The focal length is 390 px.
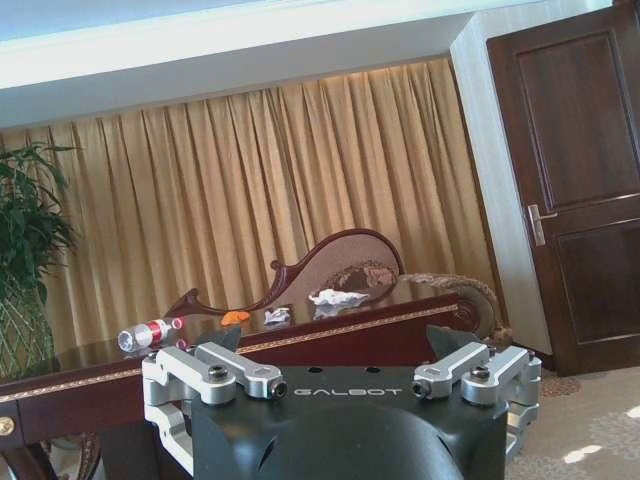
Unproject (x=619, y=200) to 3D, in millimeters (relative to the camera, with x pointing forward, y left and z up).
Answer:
(2192, -1715, 235)

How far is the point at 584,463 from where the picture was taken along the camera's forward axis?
1460 mm

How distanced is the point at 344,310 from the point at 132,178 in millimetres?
2648

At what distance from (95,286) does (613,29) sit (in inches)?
150.60

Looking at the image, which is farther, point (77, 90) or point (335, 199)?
point (335, 199)

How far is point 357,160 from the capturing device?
10.441 feet

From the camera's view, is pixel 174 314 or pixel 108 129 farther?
pixel 108 129

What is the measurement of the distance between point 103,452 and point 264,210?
6.866 feet

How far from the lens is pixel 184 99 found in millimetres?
3078

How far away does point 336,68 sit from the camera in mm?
2880

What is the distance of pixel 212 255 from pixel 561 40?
271.3 cm

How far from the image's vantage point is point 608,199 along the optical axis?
7.213 ft

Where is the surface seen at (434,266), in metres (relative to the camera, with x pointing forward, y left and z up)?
(3.178, -0.964, -0.198)

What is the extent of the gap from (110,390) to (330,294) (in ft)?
2.058

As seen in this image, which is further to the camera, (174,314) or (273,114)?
(273,114)

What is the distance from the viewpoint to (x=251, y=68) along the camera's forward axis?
2619 mm

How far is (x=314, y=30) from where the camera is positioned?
2.351 metres

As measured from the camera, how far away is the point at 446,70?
325.9cm

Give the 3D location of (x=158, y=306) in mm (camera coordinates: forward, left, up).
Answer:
(3049, 1231, -504)

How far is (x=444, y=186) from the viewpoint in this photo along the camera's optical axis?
10.592 feet

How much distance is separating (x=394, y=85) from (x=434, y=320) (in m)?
2.746
